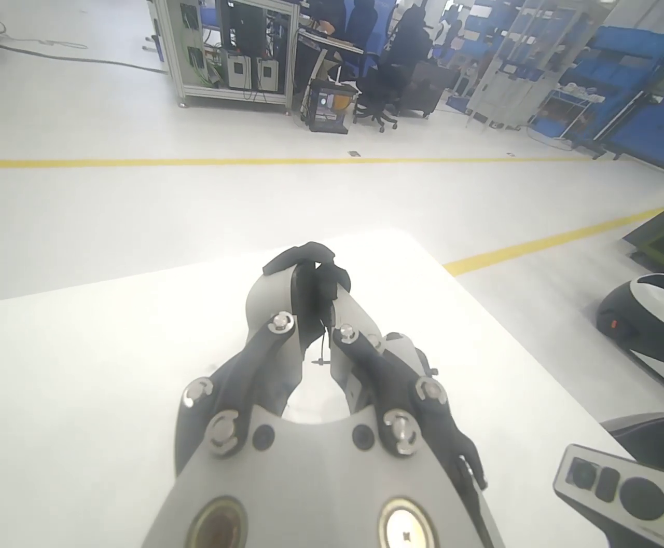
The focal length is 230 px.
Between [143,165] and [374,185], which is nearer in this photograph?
[143,165]

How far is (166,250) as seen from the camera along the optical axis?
1232mm

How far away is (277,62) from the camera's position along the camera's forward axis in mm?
2482

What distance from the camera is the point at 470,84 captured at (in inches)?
206.45

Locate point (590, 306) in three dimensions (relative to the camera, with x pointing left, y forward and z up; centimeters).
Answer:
(-186.7, 159.6, -23.8)

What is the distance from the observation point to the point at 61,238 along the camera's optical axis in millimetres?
1161

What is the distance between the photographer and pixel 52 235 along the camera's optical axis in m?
1.167

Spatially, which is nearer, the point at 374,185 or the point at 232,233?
the point at 232,233

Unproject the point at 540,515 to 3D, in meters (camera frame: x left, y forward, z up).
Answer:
(-0.248, 0.259, -0.271)

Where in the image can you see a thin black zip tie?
(320, 362)

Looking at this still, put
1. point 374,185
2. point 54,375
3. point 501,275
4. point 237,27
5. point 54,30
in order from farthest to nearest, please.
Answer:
1. point 54,30
2. point 237,27
3. point 374,185
4. point 501,275
5. point 54,375

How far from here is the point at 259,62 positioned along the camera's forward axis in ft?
7.931

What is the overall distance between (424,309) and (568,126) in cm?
709.9

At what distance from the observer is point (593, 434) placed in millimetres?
326

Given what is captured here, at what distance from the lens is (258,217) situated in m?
1.551

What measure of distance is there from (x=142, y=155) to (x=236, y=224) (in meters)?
1.039

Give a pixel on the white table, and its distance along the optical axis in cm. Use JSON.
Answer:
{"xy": [104, 337], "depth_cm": 29.5}

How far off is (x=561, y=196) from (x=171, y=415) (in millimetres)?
4188

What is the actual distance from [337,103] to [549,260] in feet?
8.419
